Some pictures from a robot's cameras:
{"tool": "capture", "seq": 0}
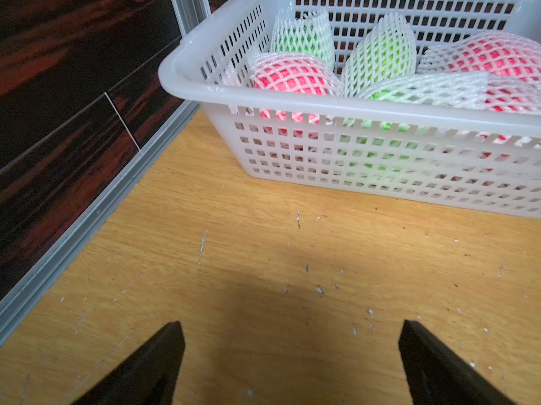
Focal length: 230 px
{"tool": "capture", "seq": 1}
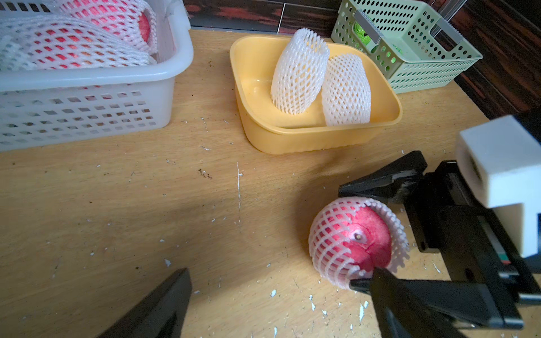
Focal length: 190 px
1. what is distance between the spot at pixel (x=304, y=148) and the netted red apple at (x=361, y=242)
roughly 0.138 metres
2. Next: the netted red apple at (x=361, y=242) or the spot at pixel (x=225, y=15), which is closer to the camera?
the netted red apple at (x=361, y=242)
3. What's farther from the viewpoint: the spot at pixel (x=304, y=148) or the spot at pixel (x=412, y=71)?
the spot at pixel (x=412, y=71)
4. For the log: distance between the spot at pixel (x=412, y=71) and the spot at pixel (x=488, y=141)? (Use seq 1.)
roughly 0.335 metres
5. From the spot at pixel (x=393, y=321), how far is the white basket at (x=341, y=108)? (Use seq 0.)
roughly 0.137 metres
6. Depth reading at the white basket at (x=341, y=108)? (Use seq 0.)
roughly 0.119 metres
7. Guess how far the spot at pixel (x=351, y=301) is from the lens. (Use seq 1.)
roughly 0.209 metres
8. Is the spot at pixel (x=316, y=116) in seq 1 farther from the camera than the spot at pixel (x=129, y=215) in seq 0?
yep
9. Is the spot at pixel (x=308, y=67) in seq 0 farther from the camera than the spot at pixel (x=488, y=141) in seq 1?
yep
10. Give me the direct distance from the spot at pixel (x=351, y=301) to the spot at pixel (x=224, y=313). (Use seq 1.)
roughly 0.134 metres
